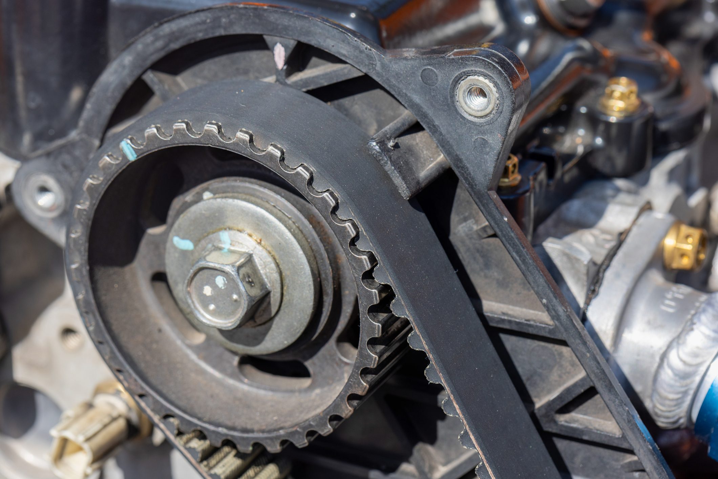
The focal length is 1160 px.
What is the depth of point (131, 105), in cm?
38.1
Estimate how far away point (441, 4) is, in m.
0.412
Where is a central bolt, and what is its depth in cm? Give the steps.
Pixel: (229, 287)
Edge pixels: (191, 304), (276, 266)
Size in the image = √((276 - 191)² + (304 - 266)²) = 93 px
Actual size ≈ 2.7 cm
Distance = focal length × actual size / size in the image = 1160 × 2.7 / 93 = 33.7 cm
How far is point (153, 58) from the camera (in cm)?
36.2
